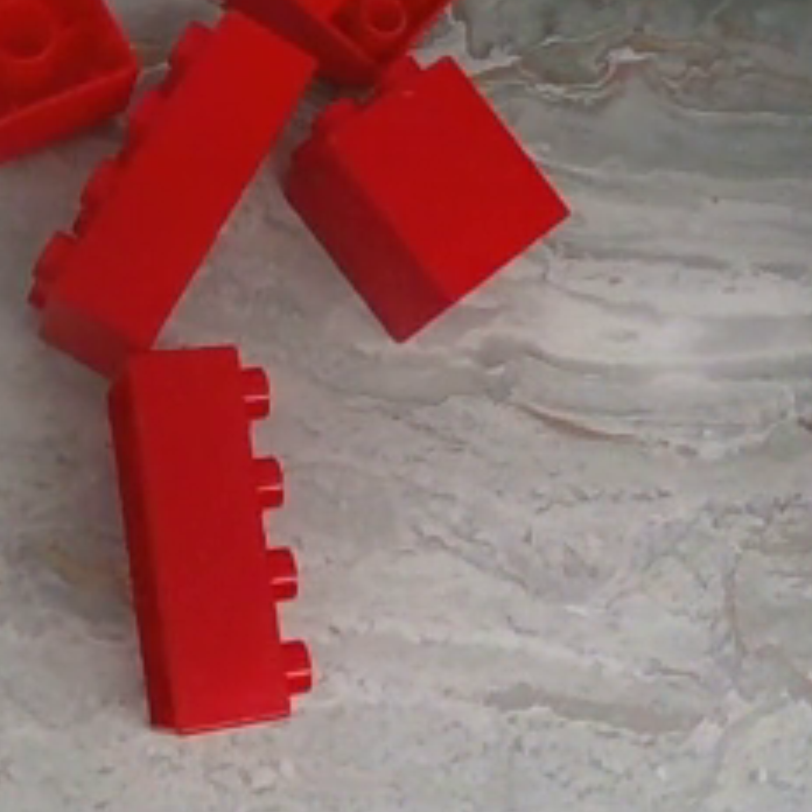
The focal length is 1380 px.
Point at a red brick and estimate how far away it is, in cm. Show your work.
Position in the image: (166, 187)
Opposite edges: (66, 348), (267, 28)
Span in the image = sqrt((267 - 66)**2 + (348 - 28)**2) = 378 px
Real span ~ 6.8 cm
Depth = focal length * real span / span in the image = 1380 * 6.8 / 378 = 24.8 cm
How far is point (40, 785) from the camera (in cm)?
24.2
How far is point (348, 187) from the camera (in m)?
0.25
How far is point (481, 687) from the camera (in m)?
0.27
